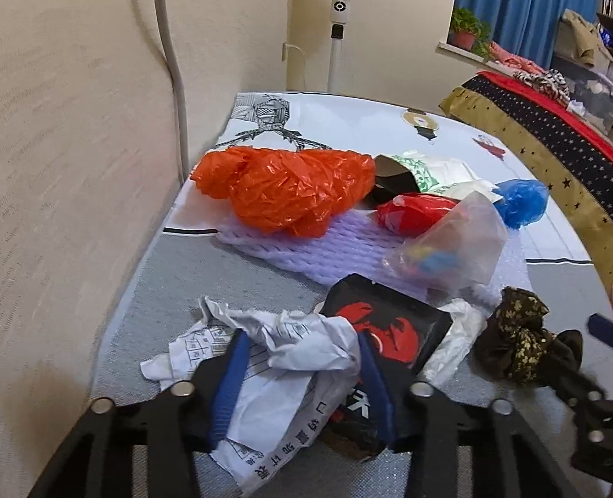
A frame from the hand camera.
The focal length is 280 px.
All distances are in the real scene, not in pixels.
Operator: How distant is pixel (260,463) from pixel (223,264)?
Robot: Best guess: 4.7 in.
Operator: Taking depth into account, what's the distance between pixel (288,372) and pixel (426,74)?
Robot: approx 62.4 in
Operator: Is pixel (444,231) more in the foreground than pixel (223,264)? Yes or no?
Robot: yes
